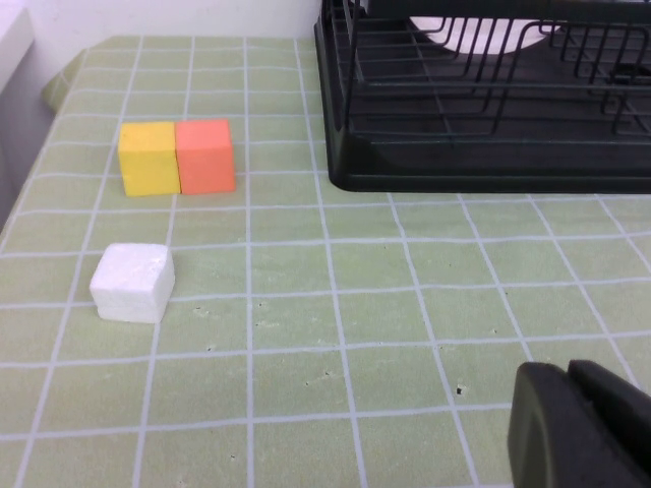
- Distance (the point at [79, 84], the point at [149, 323]) (inches): 11.6
- spatial distance the point at [441, 266] to the point at [642, 102] (inches): 9.8
- 3D dist the point at [70, 108] to the point at [583, 113] (inches): 16.1
- the point at [583, 113] camera distance (inches): 18.8
- closer: the point at [149, 323] or the point at [642, 102]: point at [149, 323]
- camera range to the point at [70, 108] (inches): 19.9
